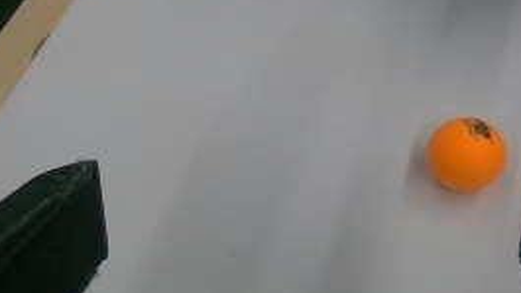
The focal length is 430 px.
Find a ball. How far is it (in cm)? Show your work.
Position in the image: (470, 152)
Opposite edges: (466, 118), (466, 191)
Apparent size = 191 - 118 = 73 px
Actual size ~ 3.8 cm
Distance from the camera = focal length * actual size / apparent size = 430 * 3.8 / 73 = 22.4 cm
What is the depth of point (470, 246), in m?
0.231
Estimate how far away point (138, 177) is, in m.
0.300
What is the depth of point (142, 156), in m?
0.308
